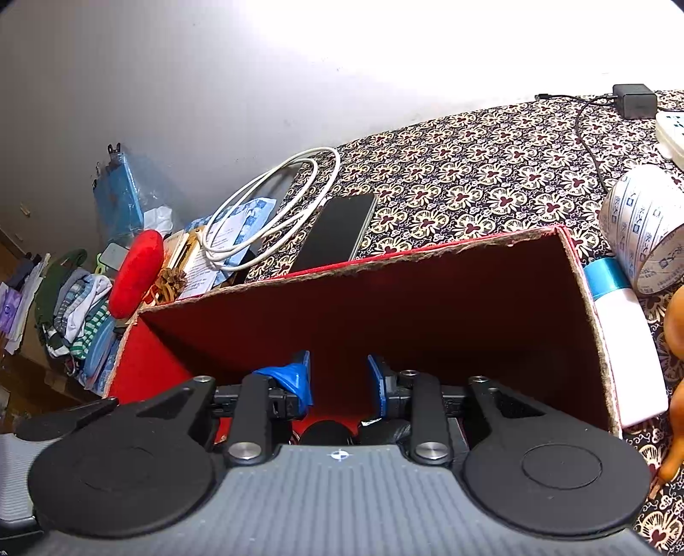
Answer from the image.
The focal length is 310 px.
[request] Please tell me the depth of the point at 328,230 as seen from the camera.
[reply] 35.3 centimeters
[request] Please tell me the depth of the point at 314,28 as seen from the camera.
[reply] 34.9 centimeters
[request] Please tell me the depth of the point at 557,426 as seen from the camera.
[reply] 5.5 centimeters
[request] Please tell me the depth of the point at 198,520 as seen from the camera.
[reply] 3.6 centimeters
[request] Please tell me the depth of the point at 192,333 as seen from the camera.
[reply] 21.8 centimeters
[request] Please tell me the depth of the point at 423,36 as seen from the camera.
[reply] 33.1 centimeters
